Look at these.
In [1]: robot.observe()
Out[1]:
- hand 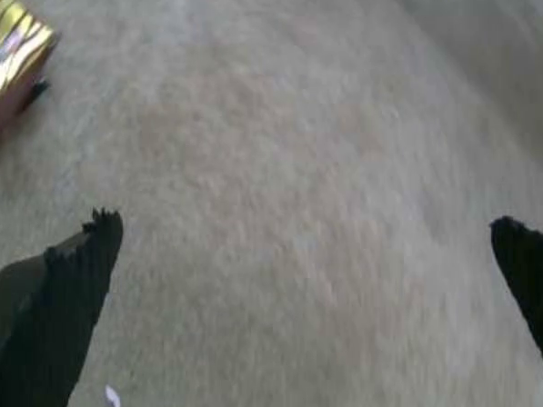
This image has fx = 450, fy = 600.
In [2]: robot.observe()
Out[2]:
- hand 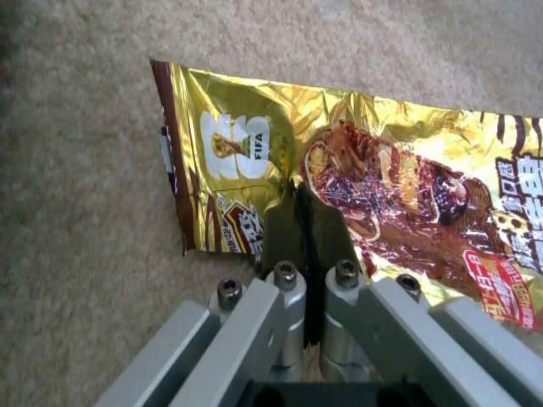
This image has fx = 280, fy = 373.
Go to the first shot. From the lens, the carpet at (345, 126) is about 0.336m away.
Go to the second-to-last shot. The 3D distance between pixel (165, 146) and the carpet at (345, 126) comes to 0.143m.
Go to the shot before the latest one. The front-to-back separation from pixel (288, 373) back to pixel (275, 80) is 0.064m.
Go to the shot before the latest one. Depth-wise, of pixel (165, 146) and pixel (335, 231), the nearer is pixel (165, 146).
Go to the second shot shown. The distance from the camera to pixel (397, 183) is 0.153m.
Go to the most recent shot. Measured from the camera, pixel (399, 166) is 0.152m away.
